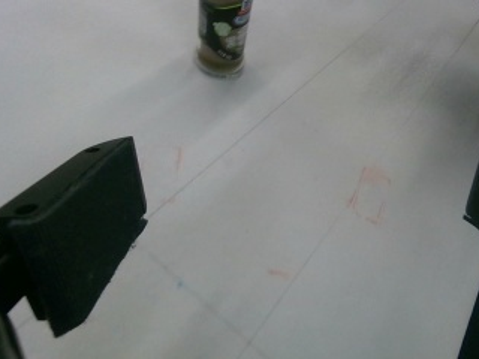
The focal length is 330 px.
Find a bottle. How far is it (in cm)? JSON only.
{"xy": [223, 42], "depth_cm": 24.4}
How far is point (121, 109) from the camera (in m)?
0.231
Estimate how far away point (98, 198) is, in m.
0.067
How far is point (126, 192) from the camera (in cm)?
7.7
